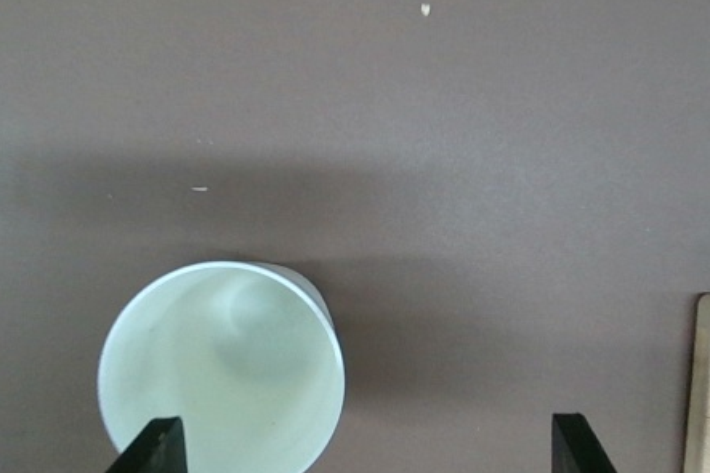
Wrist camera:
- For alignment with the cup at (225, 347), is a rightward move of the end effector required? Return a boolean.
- False
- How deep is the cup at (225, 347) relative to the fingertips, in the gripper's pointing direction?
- About 3.9 inches along the axis.
